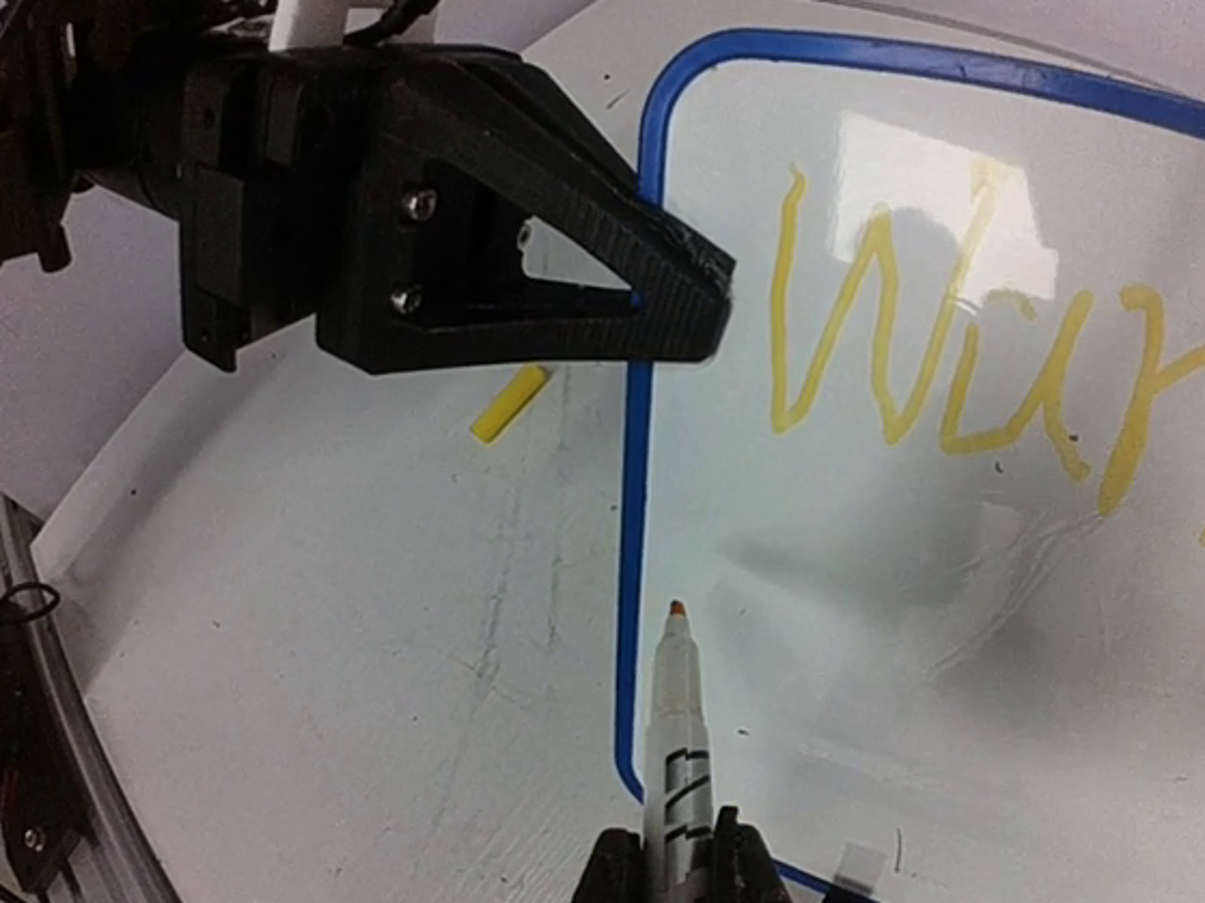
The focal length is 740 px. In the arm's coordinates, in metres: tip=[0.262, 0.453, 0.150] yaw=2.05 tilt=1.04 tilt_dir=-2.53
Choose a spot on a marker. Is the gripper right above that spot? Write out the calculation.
Marker: at (677, 813)
Spot straight below the gripper: (777, 877)
Gap right in the image ≈ -0.001 m
Gap up in the image ≈ 0.005 m
Image right, in the arm's axes = (cos(yaw), sin(yaw)) = (cos(2.05), sin(2.05)) = (-0.461, 0.887)
Image up, in the arm's axes = (-sin(yaw), cos(yaw)) = (-0.887, -0.461)
Move = gap right · image right + gap up · image up = -0.001 · (-0.461, 0.887) + 0.005 · (-0.887, -0.461) = (-0.004, -0.003) m
Target = tip + move = (0.262, 0.453) + (-0.004, -0.003) = (0.258, 0.450) m
Length of the move = √((-0.004)² + (-0.003)²) = 0.005 m
Lined up (within 0.02 m)? 0.005 < 0.02, so yes
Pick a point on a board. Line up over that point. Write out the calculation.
Board: at (1007, 496)
Spot straight below the gripper: (777, 877)
Gap right in the image ≈ 0.057 m
Gap up in the image ≈ 0.057 m
Image right, in the arm's axes = (cos(yaw), sin(yaw)) = (cos(2.05), sin(2.05)) = (-0.461, 0.887)
Image up, in the arm's axes = (-sin(yaw), cos(yaw)) = (-0.887, -0.461)
Move = gap right · image right + gap up · image up = 0.057 · (-0.461, 0.887) + 0.057 · (-0.887, -0.461) = (-0.077, 0.024) m
Target = tip + move = (0.262, 0.453) + (-0.077, 0.024) = (0.185, 0.477) m
Length of the move = √((-0.077)² + 0.024²) = 0.081 m
Already lined up (within 0.02 m)? 0.081 ≥ 0.02, so no
